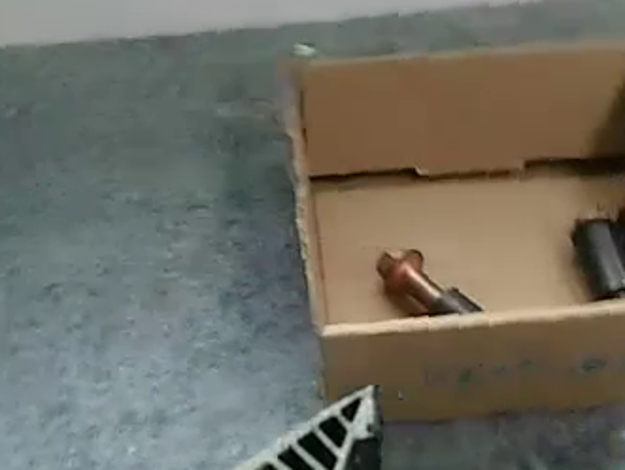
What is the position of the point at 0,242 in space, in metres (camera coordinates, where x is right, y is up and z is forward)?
(-0.129, -0.004, 0.380)

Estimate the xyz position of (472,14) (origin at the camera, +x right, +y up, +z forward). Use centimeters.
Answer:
(9.4, 13.0, 50.0)

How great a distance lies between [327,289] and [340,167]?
0.220 ft

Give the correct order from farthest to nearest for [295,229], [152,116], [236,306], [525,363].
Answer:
[152,116]
[295,229]
[236,306]
[525,363]

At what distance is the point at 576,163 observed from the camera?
1.286ft

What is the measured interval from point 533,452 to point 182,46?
1.012 feet

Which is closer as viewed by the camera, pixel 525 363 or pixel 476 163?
pixel 525 363

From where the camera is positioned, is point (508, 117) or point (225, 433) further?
point (508, 117)

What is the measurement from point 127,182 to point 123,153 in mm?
22

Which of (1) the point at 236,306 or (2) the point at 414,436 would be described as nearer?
(2) the point at 414,436

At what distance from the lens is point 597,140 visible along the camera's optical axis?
1.250ft

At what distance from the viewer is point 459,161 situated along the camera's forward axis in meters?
0.38

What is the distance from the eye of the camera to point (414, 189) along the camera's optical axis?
385 mm

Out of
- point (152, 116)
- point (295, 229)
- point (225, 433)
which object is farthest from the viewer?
point (152, 116)

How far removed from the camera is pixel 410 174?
1.288ft

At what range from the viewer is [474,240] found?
35.8 centimetres

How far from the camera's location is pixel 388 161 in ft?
1.26

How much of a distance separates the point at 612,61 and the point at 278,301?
181mm

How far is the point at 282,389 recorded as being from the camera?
312 millimetres

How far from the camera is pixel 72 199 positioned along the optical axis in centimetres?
39.8

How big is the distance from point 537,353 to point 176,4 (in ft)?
1.02

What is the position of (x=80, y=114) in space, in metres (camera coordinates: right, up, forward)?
(-0.114, 0.059, 0.446)

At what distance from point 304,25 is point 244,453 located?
0.937 ft
